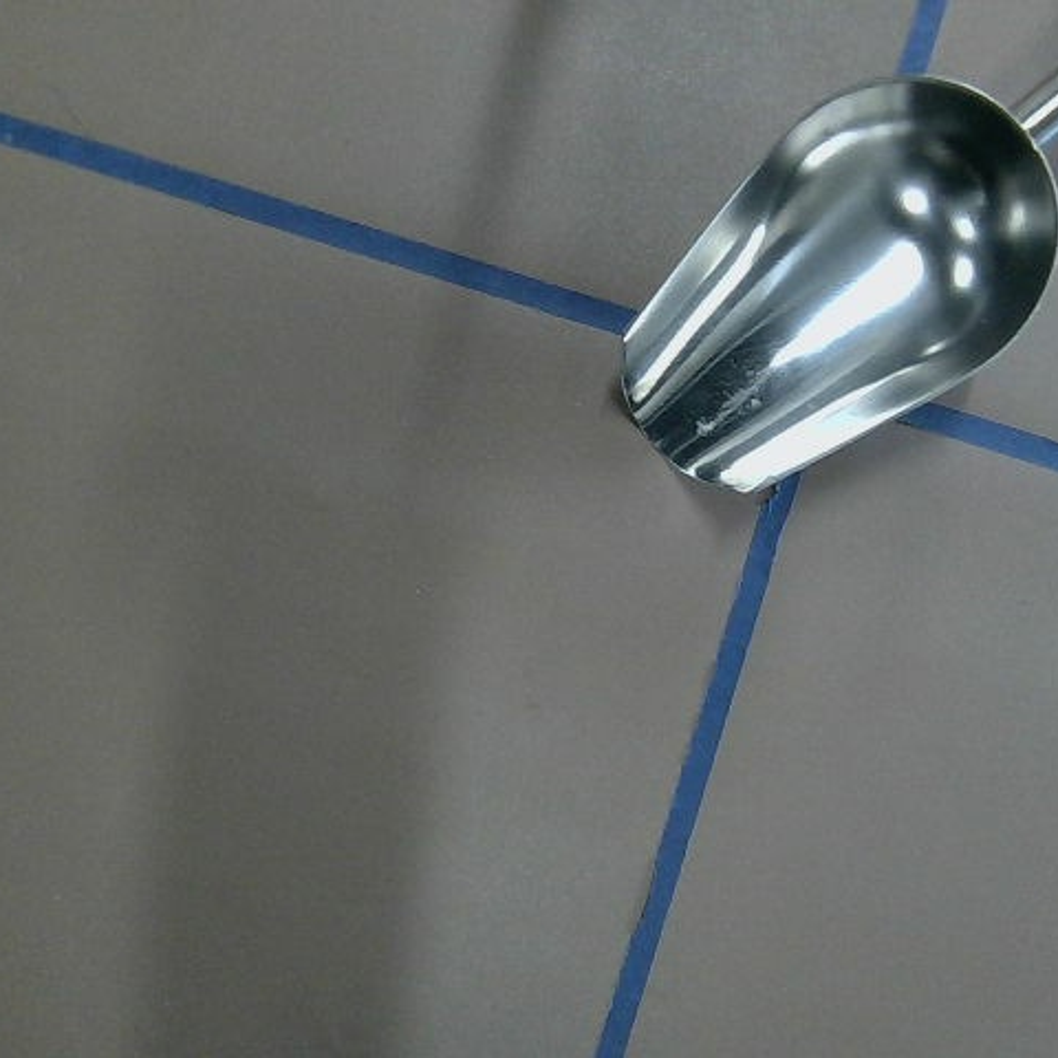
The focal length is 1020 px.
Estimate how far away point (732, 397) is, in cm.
34.3
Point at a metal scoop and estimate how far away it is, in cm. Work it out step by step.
Location: (882, 254)
Edges: (813, 111), (1032, 306)
Apparent size = √((1032 − 813)² + (306 − 111)²) = 293 px
True size ≈ 9.3 cm
Distance = focal length × true size / apparent size = 1020 × 9.3 / 293 = 32.4 cm
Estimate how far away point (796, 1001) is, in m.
0.366
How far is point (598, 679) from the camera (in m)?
0.358
